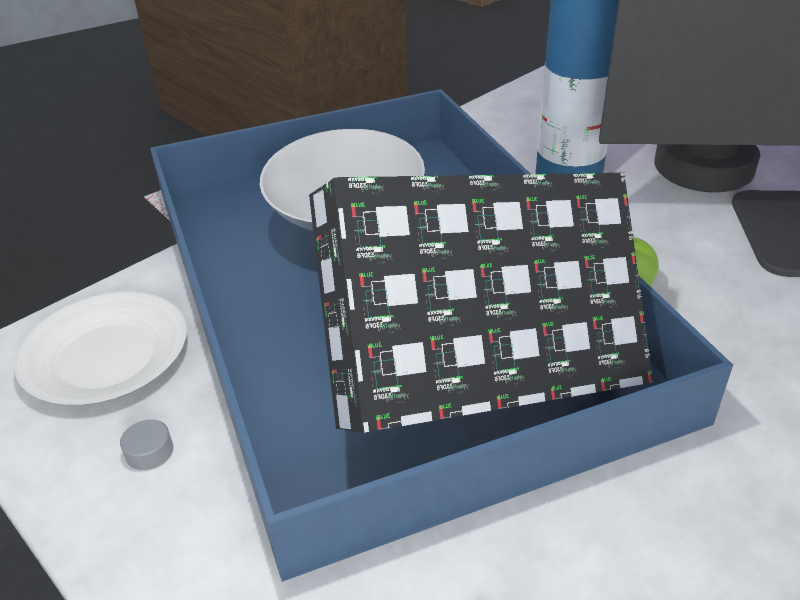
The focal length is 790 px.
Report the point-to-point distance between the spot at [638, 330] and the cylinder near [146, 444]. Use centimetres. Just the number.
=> 44.2
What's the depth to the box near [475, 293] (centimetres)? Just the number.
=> 62.5
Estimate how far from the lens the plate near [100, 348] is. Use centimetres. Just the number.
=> 80.6
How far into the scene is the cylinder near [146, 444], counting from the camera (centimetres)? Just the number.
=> 68.1
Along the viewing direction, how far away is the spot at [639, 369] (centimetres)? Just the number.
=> 69.0
